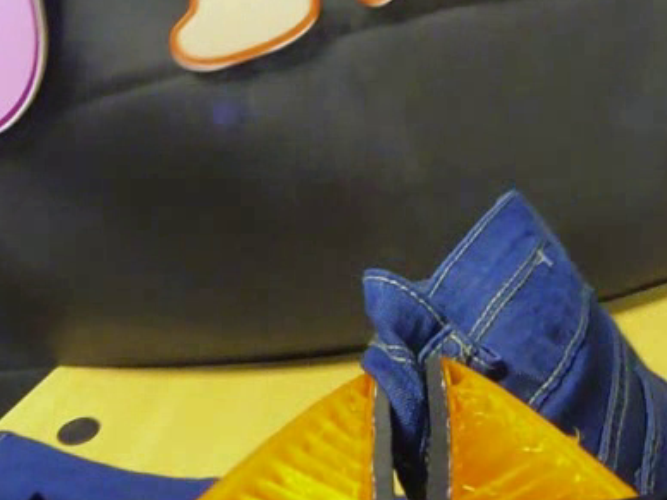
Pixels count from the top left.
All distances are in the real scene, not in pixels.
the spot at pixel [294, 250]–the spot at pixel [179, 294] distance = 0.138 m
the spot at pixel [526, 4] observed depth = 0.338 m
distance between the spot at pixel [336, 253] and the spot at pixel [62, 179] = 0.262 m
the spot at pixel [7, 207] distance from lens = 0.490 m
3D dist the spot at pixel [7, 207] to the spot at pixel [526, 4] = 0.526 m
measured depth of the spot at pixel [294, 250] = 0.474 m
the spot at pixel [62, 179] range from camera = 0.461 m
